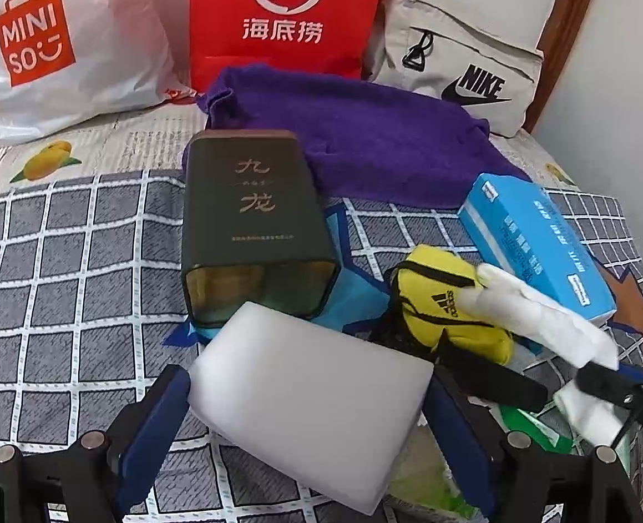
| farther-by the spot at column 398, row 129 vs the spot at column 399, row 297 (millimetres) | 189 |
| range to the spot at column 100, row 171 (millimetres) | 263 |
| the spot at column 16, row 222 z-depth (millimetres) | 192 |
